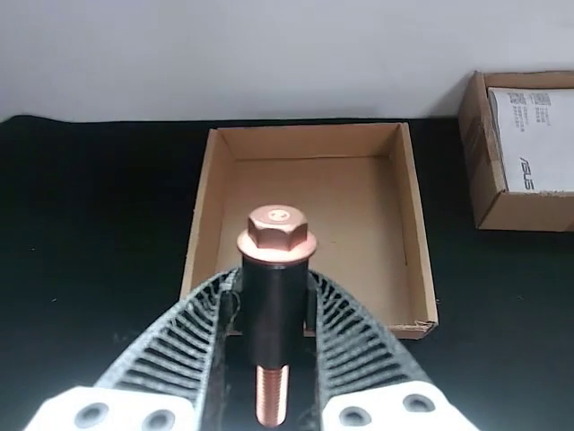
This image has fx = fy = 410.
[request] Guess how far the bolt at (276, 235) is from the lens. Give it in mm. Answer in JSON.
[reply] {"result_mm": 112}
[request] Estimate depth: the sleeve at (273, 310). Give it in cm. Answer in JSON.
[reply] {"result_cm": 11.9}
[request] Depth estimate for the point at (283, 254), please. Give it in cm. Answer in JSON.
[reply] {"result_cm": 11.4}
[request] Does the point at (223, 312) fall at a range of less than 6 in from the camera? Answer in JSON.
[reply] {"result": true}
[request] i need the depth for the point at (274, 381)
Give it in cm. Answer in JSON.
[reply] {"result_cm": 13.2}
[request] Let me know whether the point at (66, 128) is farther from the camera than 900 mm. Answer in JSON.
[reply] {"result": false}
